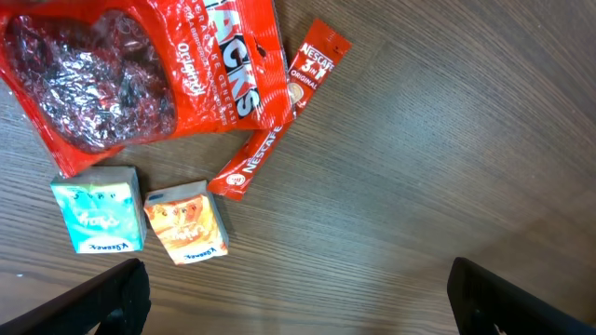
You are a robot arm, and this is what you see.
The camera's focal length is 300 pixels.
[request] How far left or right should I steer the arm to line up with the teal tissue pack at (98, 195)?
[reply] Left 145 mm.
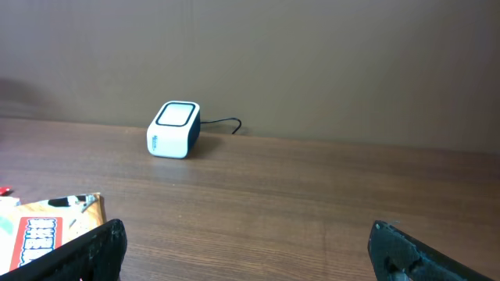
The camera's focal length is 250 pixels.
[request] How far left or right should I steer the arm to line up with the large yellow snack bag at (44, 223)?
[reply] Left 247 mm.
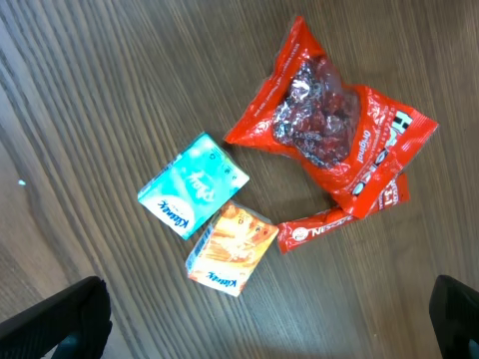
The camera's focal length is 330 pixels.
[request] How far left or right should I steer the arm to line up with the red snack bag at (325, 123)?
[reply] Right 44 mm.
